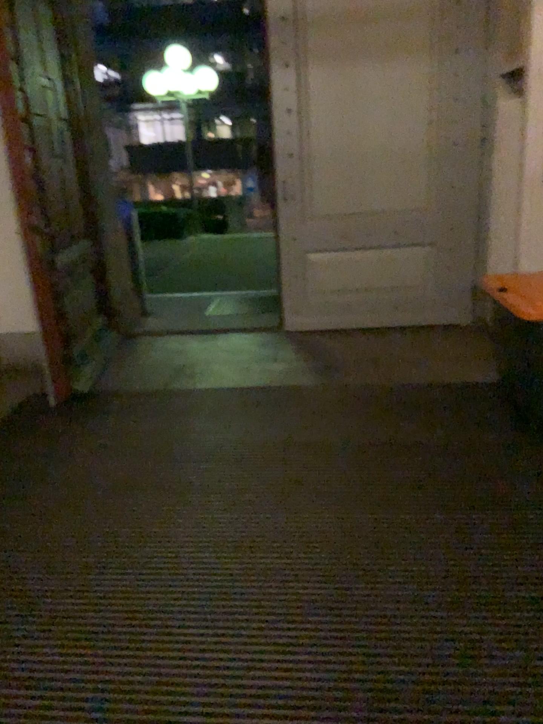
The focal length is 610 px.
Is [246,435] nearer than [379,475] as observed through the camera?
No

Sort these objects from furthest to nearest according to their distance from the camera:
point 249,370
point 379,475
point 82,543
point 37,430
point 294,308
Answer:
point 294,308
point 249,370
point 37,430
point 379,475
point 82,543

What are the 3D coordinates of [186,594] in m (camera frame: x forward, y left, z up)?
(2.13, 0.29, -0.84)

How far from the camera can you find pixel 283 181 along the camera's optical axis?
4.70 metres

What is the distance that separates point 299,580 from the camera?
7.07 feet

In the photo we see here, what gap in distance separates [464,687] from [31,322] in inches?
152

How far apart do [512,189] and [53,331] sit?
10.9 ft

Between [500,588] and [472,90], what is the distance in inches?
140

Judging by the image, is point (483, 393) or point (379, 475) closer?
point (379, 475)

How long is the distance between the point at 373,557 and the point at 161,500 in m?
1.00

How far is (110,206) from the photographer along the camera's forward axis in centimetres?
474

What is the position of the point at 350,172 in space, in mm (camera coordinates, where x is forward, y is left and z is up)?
(4590, -608, 1373)

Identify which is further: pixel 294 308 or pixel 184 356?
pixel 294 308

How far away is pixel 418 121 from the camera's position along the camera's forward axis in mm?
4422

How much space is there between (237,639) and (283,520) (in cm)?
66

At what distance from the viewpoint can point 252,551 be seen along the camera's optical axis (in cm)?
233

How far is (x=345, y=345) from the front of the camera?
4664 millimetres

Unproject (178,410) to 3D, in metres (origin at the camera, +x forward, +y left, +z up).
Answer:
(3.68, 0.56, -0.34)

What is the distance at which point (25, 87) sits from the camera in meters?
3.37

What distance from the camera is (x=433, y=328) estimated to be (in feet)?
15.9

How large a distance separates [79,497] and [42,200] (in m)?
1.74

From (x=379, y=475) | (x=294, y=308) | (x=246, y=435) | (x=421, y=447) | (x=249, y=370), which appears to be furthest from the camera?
(x=294, y=308)

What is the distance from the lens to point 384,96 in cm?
439
